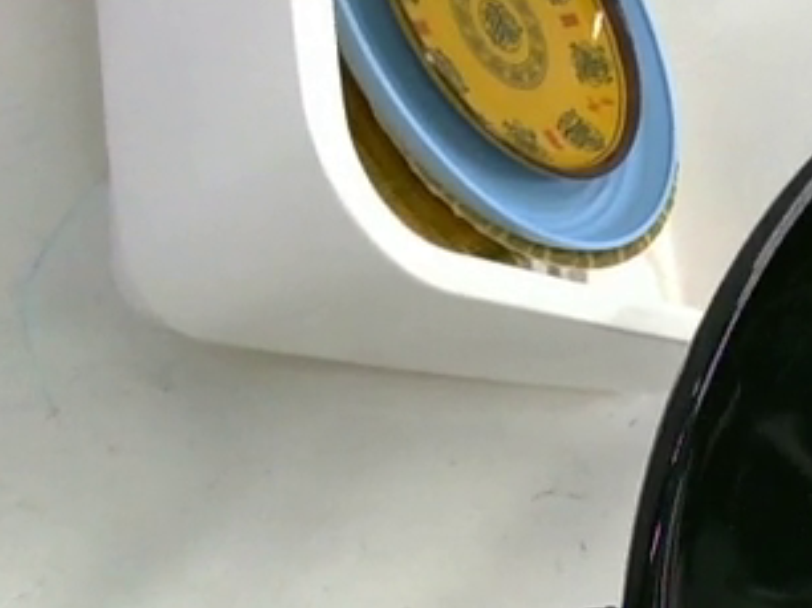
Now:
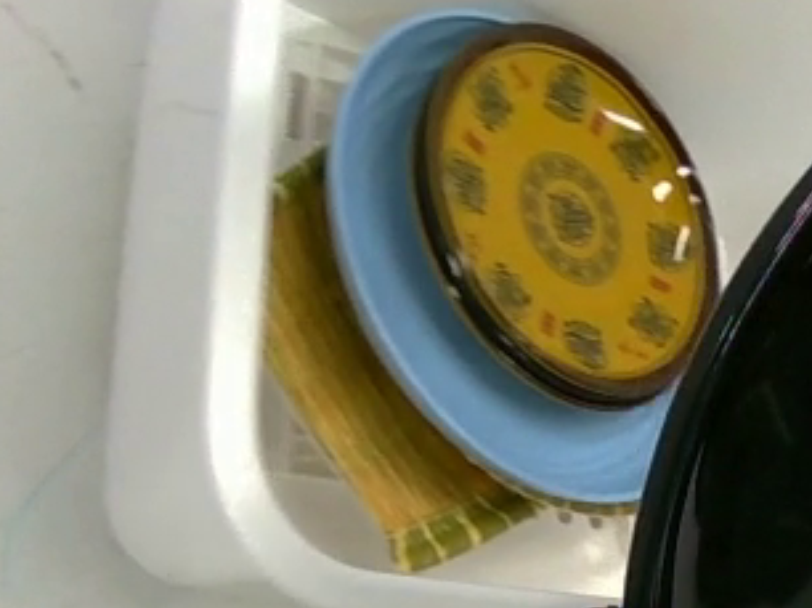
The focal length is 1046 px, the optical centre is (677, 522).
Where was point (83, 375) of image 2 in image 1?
[66, 140]
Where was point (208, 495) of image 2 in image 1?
[306, 178]
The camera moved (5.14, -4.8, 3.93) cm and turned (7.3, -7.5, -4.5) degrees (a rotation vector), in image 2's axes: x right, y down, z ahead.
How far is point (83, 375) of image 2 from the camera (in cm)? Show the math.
In image 1: (66, 140)
Lens distortion: too large to triangulate
Depth ≈ 35.4 cm
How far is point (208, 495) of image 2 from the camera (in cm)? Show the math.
In image 1: (306, 178)
Lens distortion: small
Without the rotation = (306, 178) rotated by (-7.3, 7.5, 4.5) degrees = (485, 309)
Shift in x = 485 − 208 = 277 px
Pixels from centre = 485 − 677 = -192 px
Depth = (focal length × move right − pixels from centre × move ahead) / shift = (1046 × 5.14 − (-192) × 3.93) / 277 = (5376.44 − (-754.56)) / 277 = 6131 / 277 = 22.1 cm
